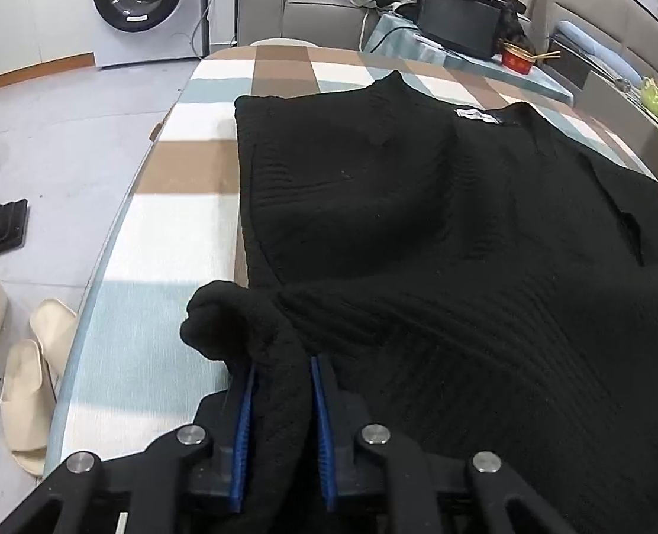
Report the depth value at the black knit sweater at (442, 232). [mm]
The estimated depth of the black knit sweater at (442, 232) from the camera is 200 mm.
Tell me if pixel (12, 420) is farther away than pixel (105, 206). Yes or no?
no
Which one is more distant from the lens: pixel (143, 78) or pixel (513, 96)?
Between pixel (143, 78) and pixel (513, 96), the greater distance from the camera belongs to pixel (143, 78).
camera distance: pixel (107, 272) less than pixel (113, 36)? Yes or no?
yes
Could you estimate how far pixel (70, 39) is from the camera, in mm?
The depth of pixel (70, 39) is 1397 mm.
